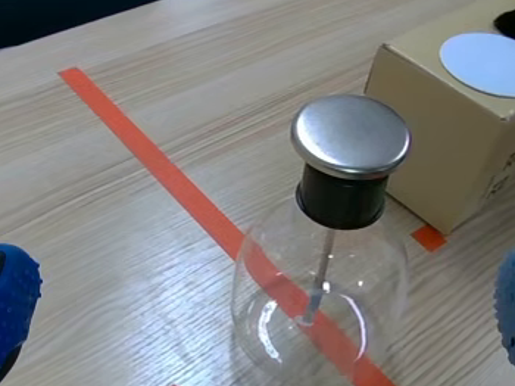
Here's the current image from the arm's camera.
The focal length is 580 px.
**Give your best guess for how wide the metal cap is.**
around 0.047 meters

